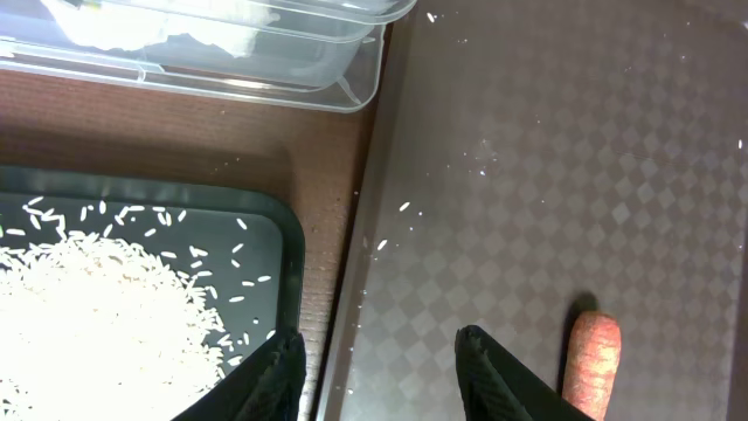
As viewed from the wrist camera, by how much is the carrot above or below the gripper's line in centimeters?
Answer:
down 10.0
Am I, at my fingertips, closer than 20cm to the black tray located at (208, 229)? True or false?
Answer:
true
Looking at the image, how far left or right of the fingertips is the carrot in centimeters?
Answer:
right 12.5
Distance from the jaw tips to the carrot along the approach axis in centimeters? Digits only.
Answer:
8.7
